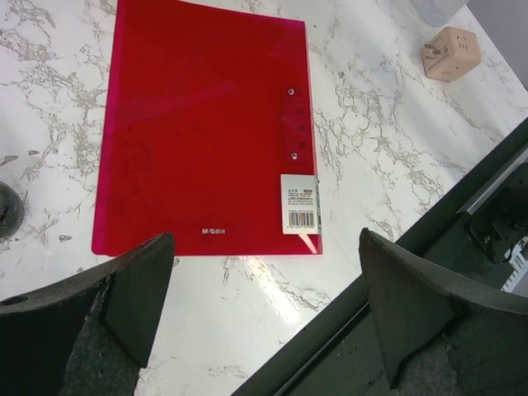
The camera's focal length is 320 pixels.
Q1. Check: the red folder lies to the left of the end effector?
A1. yes

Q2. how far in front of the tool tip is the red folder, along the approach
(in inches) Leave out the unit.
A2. 8.9

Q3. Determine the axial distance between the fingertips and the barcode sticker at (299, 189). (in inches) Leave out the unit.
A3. 6.7

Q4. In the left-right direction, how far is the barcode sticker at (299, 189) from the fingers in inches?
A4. right by 1.5

